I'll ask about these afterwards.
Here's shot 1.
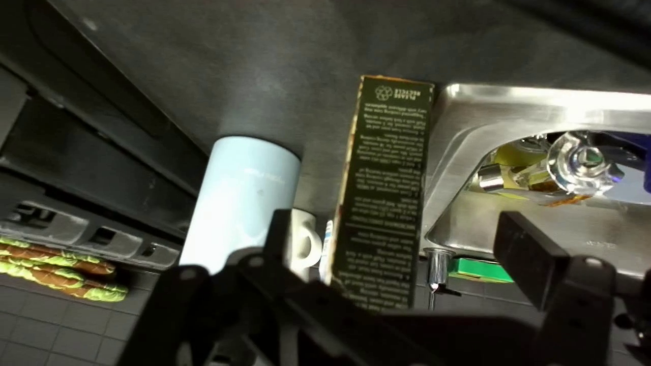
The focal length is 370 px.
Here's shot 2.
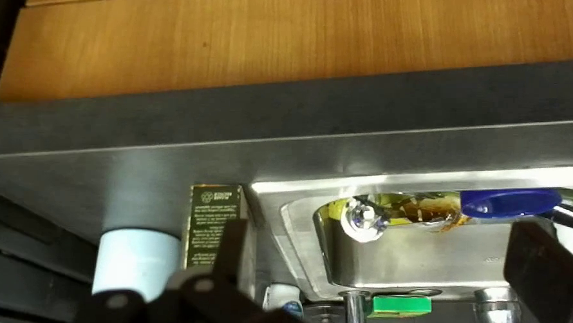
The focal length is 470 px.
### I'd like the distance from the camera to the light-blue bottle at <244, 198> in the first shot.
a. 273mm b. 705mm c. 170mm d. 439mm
a.

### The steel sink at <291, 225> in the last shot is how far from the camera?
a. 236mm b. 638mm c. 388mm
c.

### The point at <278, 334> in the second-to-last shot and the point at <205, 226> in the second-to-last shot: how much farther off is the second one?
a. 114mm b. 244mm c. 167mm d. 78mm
c.

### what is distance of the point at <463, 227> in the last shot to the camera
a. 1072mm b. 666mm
b.

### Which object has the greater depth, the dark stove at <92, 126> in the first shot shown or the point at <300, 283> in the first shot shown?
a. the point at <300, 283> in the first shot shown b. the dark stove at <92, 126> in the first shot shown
b.

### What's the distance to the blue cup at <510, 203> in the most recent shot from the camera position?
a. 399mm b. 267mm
a.

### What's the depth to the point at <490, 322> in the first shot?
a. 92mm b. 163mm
a.

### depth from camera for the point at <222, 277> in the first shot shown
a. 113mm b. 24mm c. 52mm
a.

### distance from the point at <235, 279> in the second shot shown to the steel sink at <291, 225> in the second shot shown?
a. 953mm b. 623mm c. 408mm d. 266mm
d.

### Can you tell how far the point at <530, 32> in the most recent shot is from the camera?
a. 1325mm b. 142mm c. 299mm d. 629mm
c.

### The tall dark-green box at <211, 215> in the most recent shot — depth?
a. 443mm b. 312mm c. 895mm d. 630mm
b.

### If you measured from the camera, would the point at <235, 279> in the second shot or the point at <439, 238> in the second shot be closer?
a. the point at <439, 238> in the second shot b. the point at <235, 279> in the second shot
b.

